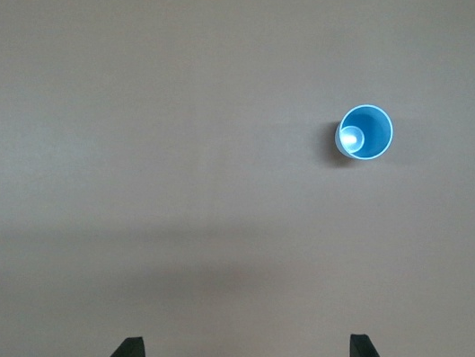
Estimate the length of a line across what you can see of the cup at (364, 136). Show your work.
Actual span: about 9.1 cm
Opposite edges: (364, 104), (364, 159)
Span in the image = 159 - 104 = 55 px
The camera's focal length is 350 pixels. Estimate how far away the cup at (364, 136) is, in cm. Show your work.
Depth = focal length * actual span / span in the image = 350 * 9.1 / 55 = 57.9 cm
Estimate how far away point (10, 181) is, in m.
0.633
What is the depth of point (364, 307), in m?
0.645
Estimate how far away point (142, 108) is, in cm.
61.1
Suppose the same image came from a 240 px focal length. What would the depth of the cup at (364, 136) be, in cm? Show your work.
Depth = focal length * actual span / span in the image = 240 * 9.1 / 55 = 39.7 cm
